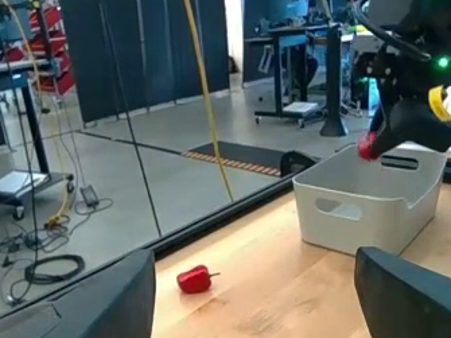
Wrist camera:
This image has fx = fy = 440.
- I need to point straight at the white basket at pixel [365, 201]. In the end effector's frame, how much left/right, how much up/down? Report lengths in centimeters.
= right 15.8 and down 11.7
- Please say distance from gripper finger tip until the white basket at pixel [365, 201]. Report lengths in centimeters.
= 40.7
